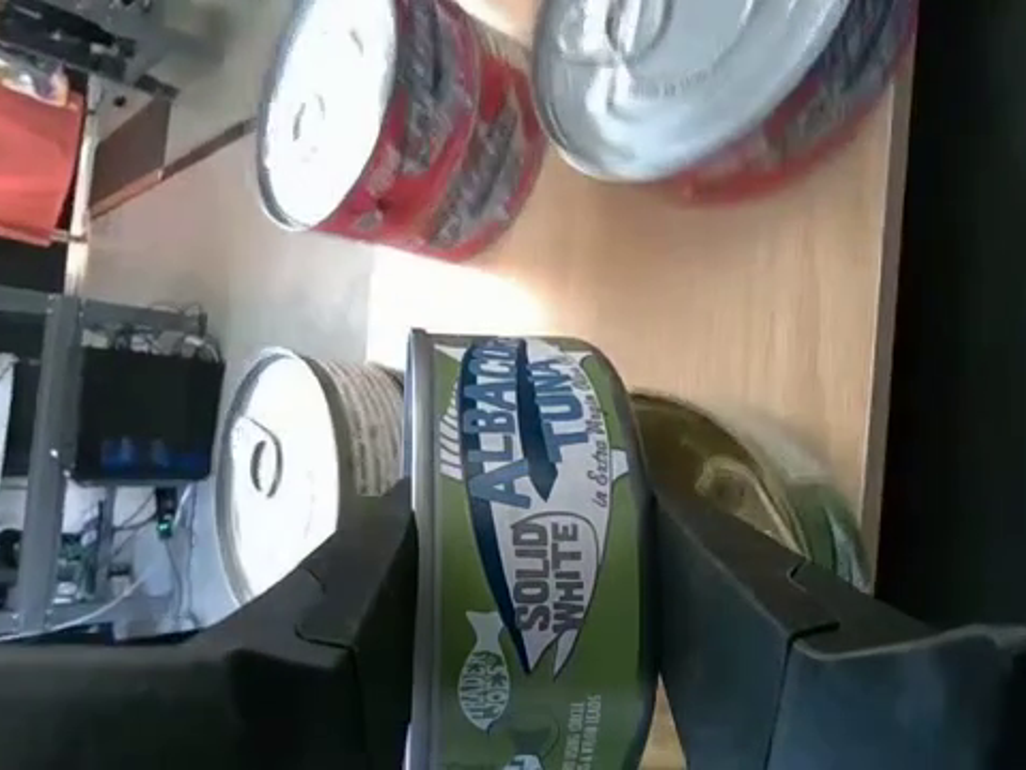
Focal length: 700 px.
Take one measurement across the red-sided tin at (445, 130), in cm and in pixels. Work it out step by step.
Actual size ≈ 9.6 cm
Opposite edges: (267, 96), (544, 150)
Size in the image = √((544 - 267)² + (150 - 96)²) = 282 px
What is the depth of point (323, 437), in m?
0.19
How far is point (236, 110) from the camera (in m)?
2.72
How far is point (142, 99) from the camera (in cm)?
364.8
